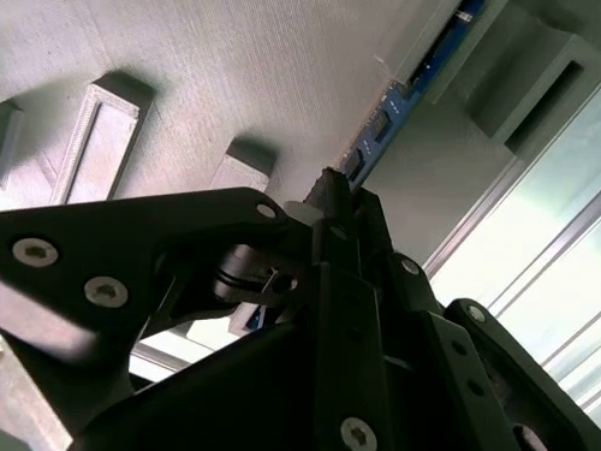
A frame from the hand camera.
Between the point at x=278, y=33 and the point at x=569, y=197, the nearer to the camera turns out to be the point at x=278, y=33.
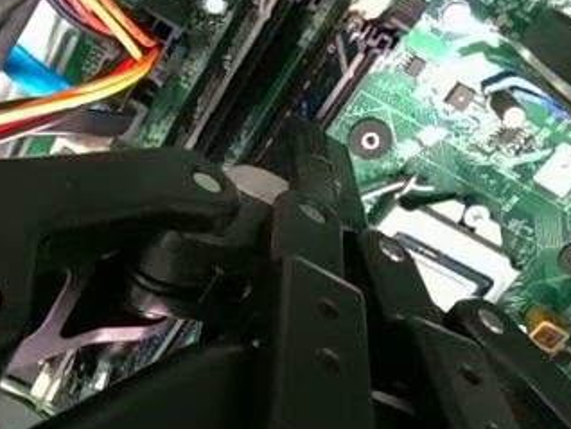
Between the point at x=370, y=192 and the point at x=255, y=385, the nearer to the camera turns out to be the point at x=255, y=385.
